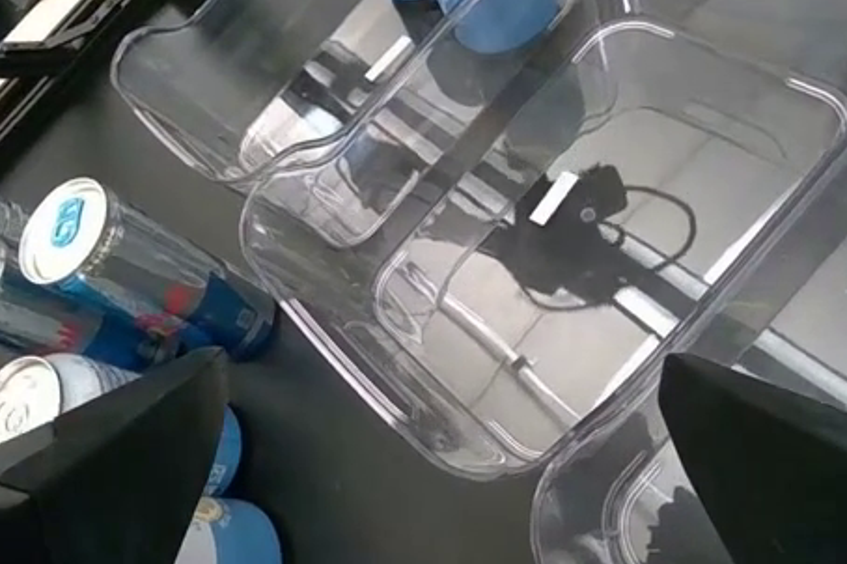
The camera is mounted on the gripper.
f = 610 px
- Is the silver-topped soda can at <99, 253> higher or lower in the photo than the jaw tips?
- higher
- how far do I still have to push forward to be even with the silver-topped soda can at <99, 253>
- 6 in
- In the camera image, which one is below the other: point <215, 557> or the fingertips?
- point <215, 557>
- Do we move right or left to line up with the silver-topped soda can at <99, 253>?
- left
